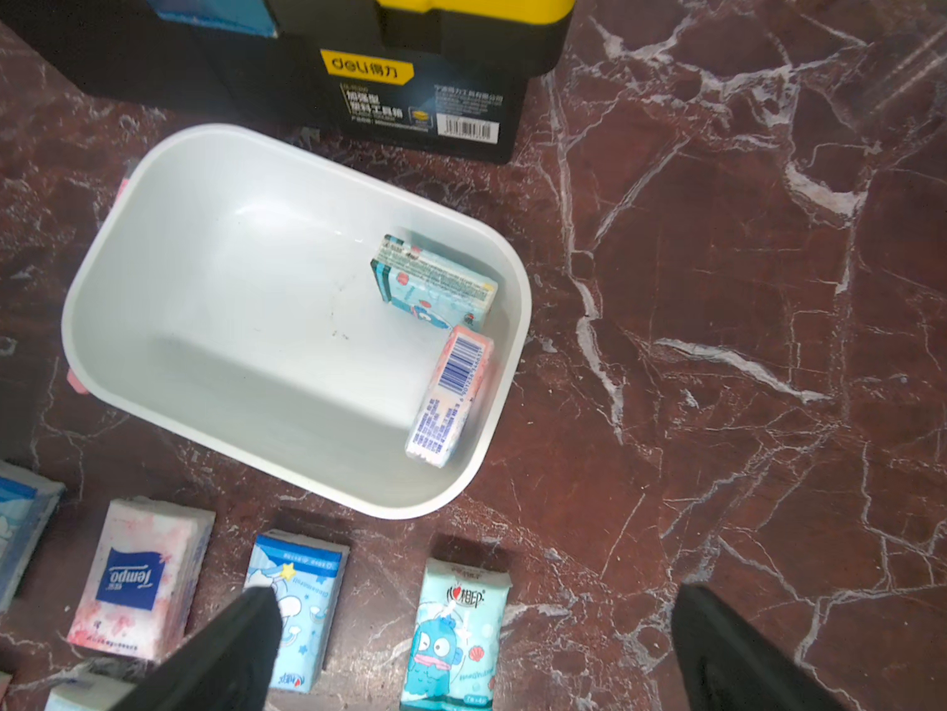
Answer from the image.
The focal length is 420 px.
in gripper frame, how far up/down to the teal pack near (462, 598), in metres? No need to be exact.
down 0.13 metres
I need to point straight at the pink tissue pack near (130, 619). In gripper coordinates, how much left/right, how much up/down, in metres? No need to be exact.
left 0.20 metres and down 0.14 metres
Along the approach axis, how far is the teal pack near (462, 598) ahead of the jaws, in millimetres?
101 millimetres
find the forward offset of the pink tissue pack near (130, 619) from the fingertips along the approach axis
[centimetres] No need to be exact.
9 centimetres
